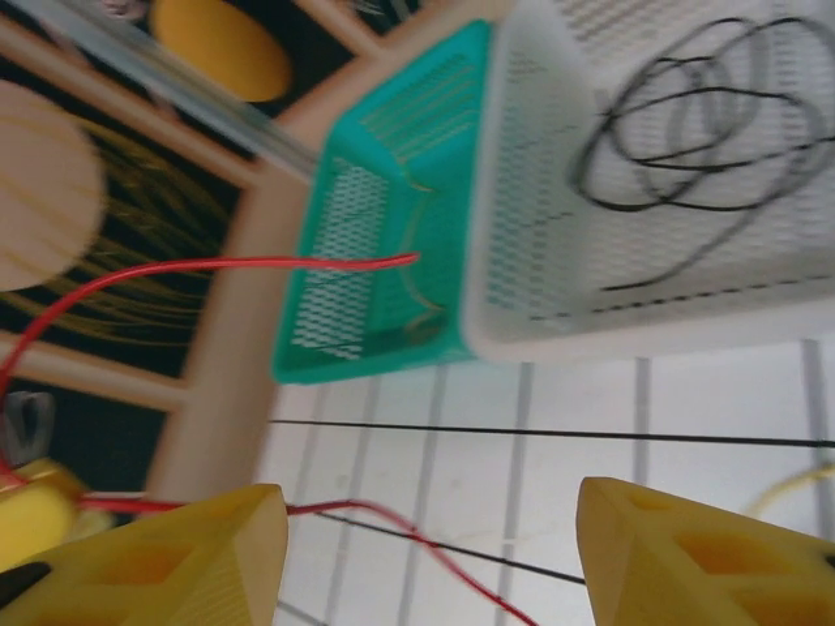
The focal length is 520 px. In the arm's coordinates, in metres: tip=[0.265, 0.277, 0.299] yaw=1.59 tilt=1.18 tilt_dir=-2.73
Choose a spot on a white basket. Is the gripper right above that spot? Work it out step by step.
White basket: pixel (546, 248)
Spot straight below the gripper: (806, 588)
Offset right in the image ~ -0.084 m
Offset up in the image ~ 0.251 m
Image right, in the arm's axes = (cos(yaw), sin(yaw)) = (cos(1.59), sin(1.59)) = (-0.019, 1.000)
Image up, in the arm's axes = (-sin(yaw), cos(yaw)) = (-1.000, -0.019)
Move = offset right * image right + offset up * image up = -0.084 * (-0.019, 1.000) + 0.251 * (-1.000, -0.019) = (-0.249, -0.089) m
Target = tip + move = (0.265, 0.277) + (-0.249, -0.089) = (0.016, 0.188) m
Length of the move = sqrt((-0.249)**2 + (-0.089)**2) = 0.264 m
Lined up (within 0.02 m)? 0.264 >= 0.02, so no
